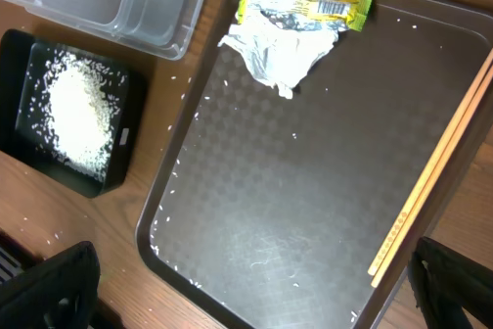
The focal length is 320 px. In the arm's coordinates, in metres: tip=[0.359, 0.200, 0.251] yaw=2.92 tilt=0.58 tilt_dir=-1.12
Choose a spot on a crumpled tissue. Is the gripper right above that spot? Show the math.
Crumpled tissue: at (281, 49)
Where the gripper would land: (342, 189)
Error right in the image: about -0.060 m
Error up in the image: about 0.146 m
Image right, in the arm's axes = (cos(yaw), sin(yaw)) = (cos(2.92), sin(2.92)) = (-0.976, 0.220)
Image up, in the arm's axes = (-sin(yaw), cos(yaw)) = (-0.220, -0.976)
Move = error right * image right + error up * image up = -0.060 * (-0.976, 0.220) + 0.146 * (-0.220, -0.976) = (0.026, -0.156) m
Goal = tip + move = (0.359, 0.200) + (0.026, -0.156) = (0.385, 0.044) m
Distance to move = sqrt(0.026^2 + (-0.156)^2) = 0.158 m
Lined up (within 0.02 m)? 0.158 >= 0.02, so no
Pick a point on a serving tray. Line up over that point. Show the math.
Serving tray: at (281, 192)
Where the gripper would land: (342, 189)
Error right in the image: about -0.066 m
Error up in the image: about -0.006 m
Image right, in the arm's axes = (cos(yaw), sin(yaw)) = (cos(2.92), sin(2.92)) = (-0.976, 0.220)
Image up, in the arm's axes = (-sin(yaw), cos(yaw)) = (-0.220, -0.976)
Move = error right * image right + error up * image up = -0.066 * (-0.976, 0.220) + (-0.006) * (-0.220, -0.976) = (0.066, -0.009) m
Goal = tip + move = (0.359, 0.200) + (0.066, -0.009) = (0.425, 0.191) m
Distance to move = sqrt(0.066^2 + (-0.009)^2) = 0.067 m
Lined up before moving (within 0.02 m)? 0.067 >= 0.02, so no
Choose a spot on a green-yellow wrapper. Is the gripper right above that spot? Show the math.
Green-yellow wrapper: at (305, 1)
Where the gripper would land: (342, 189)
Error right in the image: about -0.031 m
Error up in the image: about 0.188 m
Image right, in the arm's axes = (cos(yaw), sin(yaw)) = (cos(2.92), sin(2.92)) = (-0.976, 0.220)
Image up, in the arm's axes = (-sin(yaw), cos(yaw)) = (-0.220, -0.976)
Move = error right * image right + error up * image up = -0.031 * (-0.976, 0.220) + 0.188 * (-0.220, -0.976) = (-0.011, -0.190) m
Goal = tip + move = (0.359, 0.200) + (-0.011, -0.190) = (0.348, 0.010) m
Distance to move = sqrt((-0.011)^2 + (-0.190)^2) = 0.190 m
Lined up (within 0.02 m)? 0.190 >= 0.02, so no
